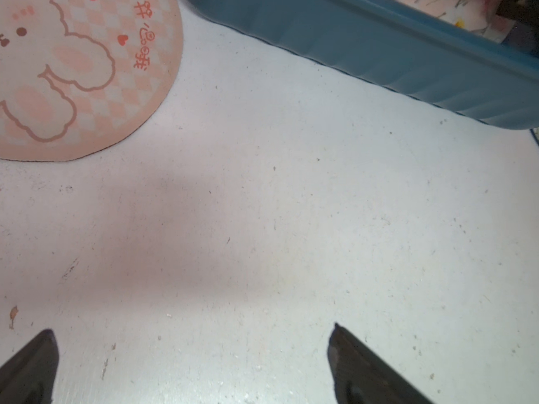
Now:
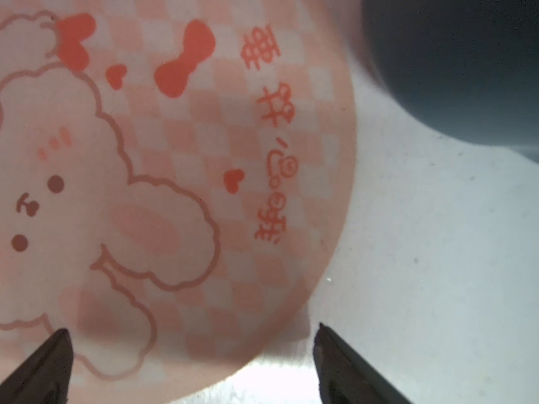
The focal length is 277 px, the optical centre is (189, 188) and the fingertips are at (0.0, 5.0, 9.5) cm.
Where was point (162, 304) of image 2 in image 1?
[80, 98]
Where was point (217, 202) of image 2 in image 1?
[113, 48]
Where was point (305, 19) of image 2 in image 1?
out of view
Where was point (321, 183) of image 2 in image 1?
[166, 45]
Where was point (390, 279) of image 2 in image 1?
[204, 95]
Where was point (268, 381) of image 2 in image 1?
[143, 146]
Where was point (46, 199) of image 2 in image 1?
[14, 38]
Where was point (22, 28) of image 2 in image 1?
out of view
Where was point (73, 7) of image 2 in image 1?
out of view
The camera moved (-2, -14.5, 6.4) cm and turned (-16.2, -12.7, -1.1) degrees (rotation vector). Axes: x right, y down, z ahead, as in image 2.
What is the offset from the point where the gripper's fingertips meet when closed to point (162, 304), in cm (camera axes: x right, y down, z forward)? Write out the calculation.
Same point in image 1: (80, 98)
Lens distortion: small
Corrected for the turn = (80, 98) rotated by (16.2, 12.7, 1.1) degrees = (139, 7)
Shift in y = 7 − 304 = -297 px
Pixels from centre = 7 − 188 = -181 px
Depth = (focal length × move down − pixels from centre × move ahead) ÷ shift = (277 × (-14.5) − (-181) × 6.4) ÷ (-297) = (-4016.5 − (-1158.4)) ÷ (-297) = -2858.1 ÷ (-297) = 9.6 cm
Right of the camera ≈ -0.9 cm
Down from the camera ≈ 3.8 cm
From the fingertips = (right, down, depth) − fingertips = (-0.9, 3.8, 9.6) − (0.0, 5.0, 9.5) = (-0.9, -1.2, 0.1) cm
If I closed now, would that point be between the fingertips? maybe
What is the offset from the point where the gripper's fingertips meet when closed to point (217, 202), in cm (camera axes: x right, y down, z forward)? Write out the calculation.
Same point in image 1: (113, 48)
Lens distortion: small
Corrected for the turn = (113, 48) rotated by (16.2, 12.7, 1.1) degrees = (171, -63)
Shift in y = -63 − 202 = -265 px
Pixels from centre = -63 − 188 = -251 px
Depth = (focal length × move down − pixels from centre × move ahead) ÷ shift = (277 × (-14.5) − (-251) × 6.4) ÷ (-265) = (-4016.5 − (-1606.4)) ÷ (-265) = -2410.1 ÷ (-265) = 9.1 cm
Right of the camera = (x − centre x) × depth ÷ focal length = (217 − 189) × 9.1 ÷ 277 = 0.9 cm
Down from the camera = (y − centre y) × depth ÷ focal length = (202 − 188) × 9.1 ÷ 277 = 0.5 cm
From the fingertips = (right, down, depth) − fingertips = (0.9, 0.5, 9.1) − (0.0, 5.0, 9.5) = (0.9, -4.5, -0.4) cm
If I closed now, would that point be between the fingertips? no
